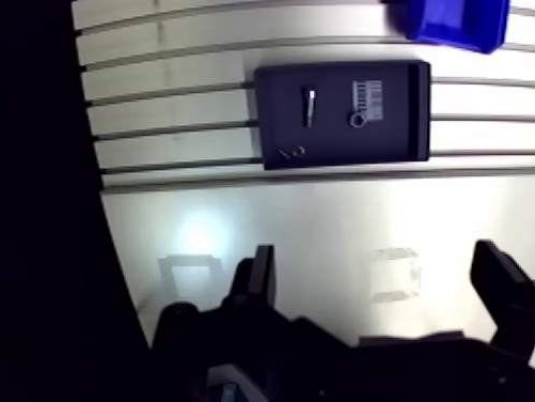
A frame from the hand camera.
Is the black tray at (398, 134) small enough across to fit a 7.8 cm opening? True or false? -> false
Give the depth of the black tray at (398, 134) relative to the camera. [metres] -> 0.51 m
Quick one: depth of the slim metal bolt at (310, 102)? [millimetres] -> 488 mm
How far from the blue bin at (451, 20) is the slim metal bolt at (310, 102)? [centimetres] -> 21 cm
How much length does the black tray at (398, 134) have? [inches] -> 8 in
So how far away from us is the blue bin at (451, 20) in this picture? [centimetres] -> 45 cm
